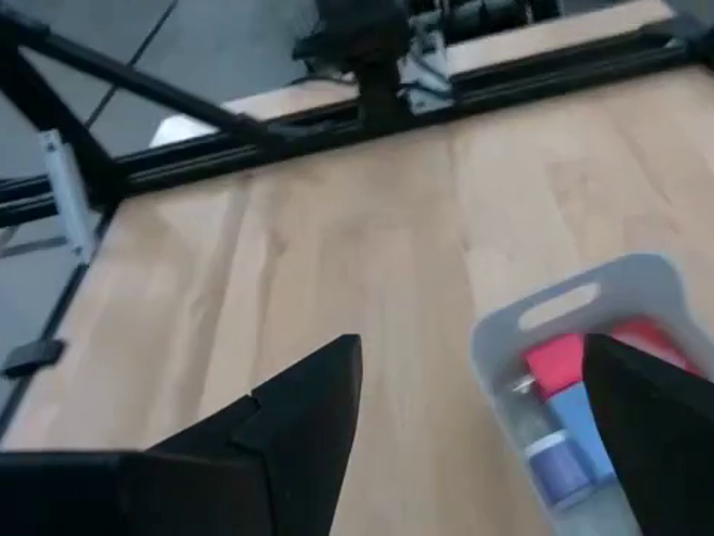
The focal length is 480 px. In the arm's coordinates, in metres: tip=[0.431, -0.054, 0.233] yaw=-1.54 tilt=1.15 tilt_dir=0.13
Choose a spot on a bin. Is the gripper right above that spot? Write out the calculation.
Bin: pixel (646, 291)
Going straight down, the gripper lands: below the image
Error right in the image ≈ 0.099 m
Error up in the image ≈ 0.145 m
Image right, in the arm's axes = (cos(yaw), sin(yaw)) = (cos(-1.54), sin(-1.54)) = (0.031, -1.000)
Image up, in the arm's axes = (-sin(yaw), cos(yaw)) = (1.000, 0.031)
Move = error right · image right + error up · image up = 0.099 · (0.031, -1.000) + 0.145 · (1.000, 0.031) = (0.148, -0.095) m
Goal = tip + move = (0.431, -0.054) + (0.148, -0.095) = (0.579, -0.149) m
Length of the move = √(0.148² + (-0.095)²) = 0.176 m
Lined up (within 0.02 m)? 0.176 ≥ 0.02, so no
